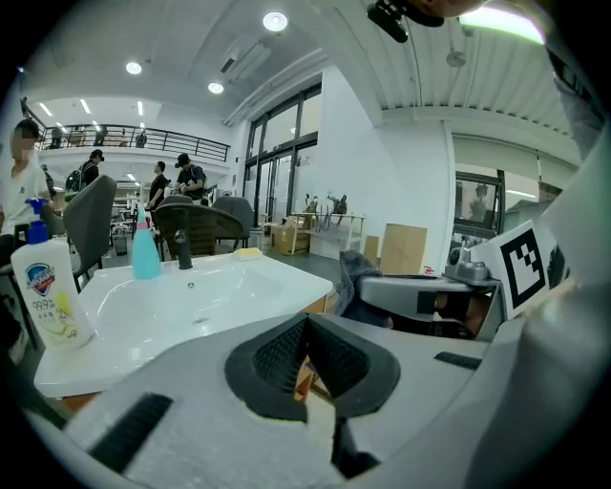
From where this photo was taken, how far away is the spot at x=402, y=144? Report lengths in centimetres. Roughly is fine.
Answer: 175
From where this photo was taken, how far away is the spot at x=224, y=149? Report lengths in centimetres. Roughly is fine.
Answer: 484
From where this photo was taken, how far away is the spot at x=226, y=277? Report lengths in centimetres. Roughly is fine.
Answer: 41
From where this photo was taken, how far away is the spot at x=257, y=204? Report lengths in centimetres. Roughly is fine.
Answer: 444
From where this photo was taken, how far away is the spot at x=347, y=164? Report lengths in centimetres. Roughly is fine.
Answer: 234
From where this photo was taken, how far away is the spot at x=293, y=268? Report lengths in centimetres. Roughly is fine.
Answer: 49
